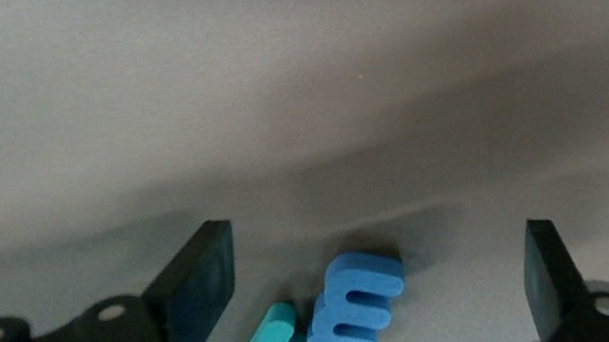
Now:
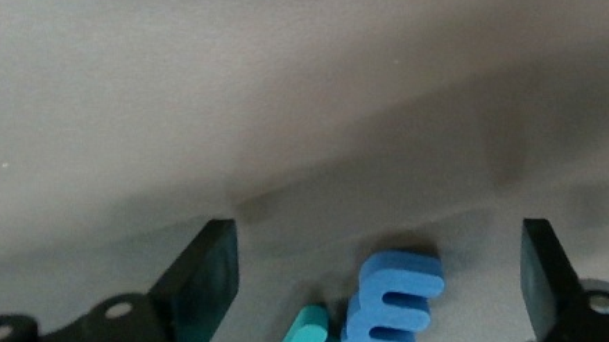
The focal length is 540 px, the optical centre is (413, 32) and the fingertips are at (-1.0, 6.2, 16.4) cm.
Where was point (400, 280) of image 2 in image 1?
[363, 279]
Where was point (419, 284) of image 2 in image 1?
[381, 284]
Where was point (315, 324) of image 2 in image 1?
[283, 320]
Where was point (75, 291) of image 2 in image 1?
[70, 287]
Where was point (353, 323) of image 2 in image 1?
[318, 320]
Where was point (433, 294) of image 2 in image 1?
[394, 293]
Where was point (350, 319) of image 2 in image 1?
[315, 316]
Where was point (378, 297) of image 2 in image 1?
[342, 295]
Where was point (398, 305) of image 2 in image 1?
[361, 303]
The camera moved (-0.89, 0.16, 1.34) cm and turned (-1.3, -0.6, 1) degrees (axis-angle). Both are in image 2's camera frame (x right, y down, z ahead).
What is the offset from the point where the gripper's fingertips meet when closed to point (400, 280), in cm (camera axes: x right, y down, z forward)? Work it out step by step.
In image 1: (363, 279)
Lens distortion: small
Corrected for the turn = (363, 279) rotated by (1.3, 0.6, -1) degrees = (373, 265)
Disparity in x = 373 - 400 = -27 px
Pixels from centre = 373 - 413 = -40 px
Depth = (focal length × move right - pixels from centre × move ahead) / disparity = (540 × (-0.89) - (-40) × 1.34) / (-27) = (-480.6 - (-53.6)) / (-27) = -427 / (-27) = 15.8 cm
Right of the camera = (x - centre x) × depth / focal length = (400 - 413) × 15.8 / 540 = -0.4 cm
Down from the camera = (y - centre y) × depth / focal length = (280 - 32) × 15.8 / 540 = 7.3 cm
Offset = (right, down, depth) - fingertips = (-0.4, 7.3, 15.8) - (-1.0, 6.2, 16.4) = (0.6, 1.1, -0.6) cm
Between the fingers? maybe
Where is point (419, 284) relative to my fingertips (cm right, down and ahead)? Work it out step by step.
In image 1: (381, 284)
Lens distortion: small
Corrected for the turn = (381, 284) rotated by (1.3, 0.6, -1) degrees = (391, 270)
Disparity in x = 391 - 419 = -28 px
Pixels from centre = 391 - 413 = -22 px
Depth = (focal length × move right - pixels from centre × move ahead) / disparity = (540 × (-0.89) - (-22) × 1.34) / (-28) = (-480.6 - (-29.48)) / (-28) = -451.12 / (-28) = 16.1 cm
Right of the camera = (x - centre x) × depth / focal length = (419 - 413) × 16.1 / 540 = 0.2 cm
Down from the camera = (y - centre y) × depth / focal length = (284 - 32) × 16.1 / 540 = 7.5 cm
Offset = (right, down, depth) - fingertips = (0.2, 7.5, 16.1) - (-1.0, 6.2, 16.4) = (1.2, 1.3, -0.3) cm
Between the fingers? maybe
